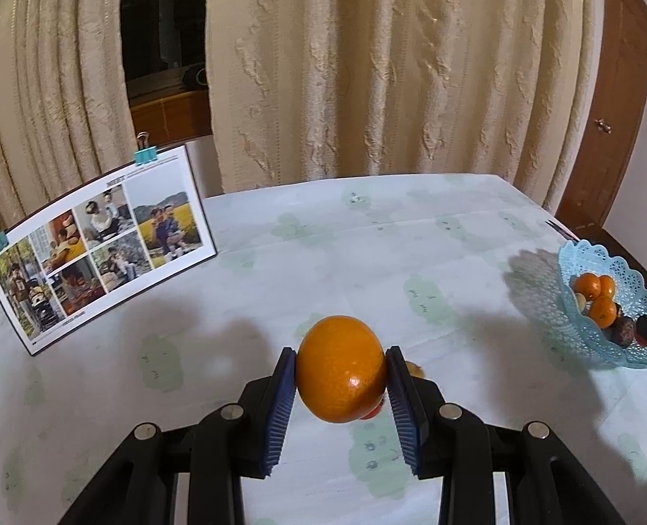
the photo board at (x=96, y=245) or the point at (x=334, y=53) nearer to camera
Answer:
the photo board at (x=96, y=245)
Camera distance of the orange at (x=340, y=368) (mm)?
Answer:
The camera is 103 mm from the orange at (x=340, y=368).
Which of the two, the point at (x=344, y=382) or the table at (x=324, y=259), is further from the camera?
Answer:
I'd go with the table at (x=324, y=259).
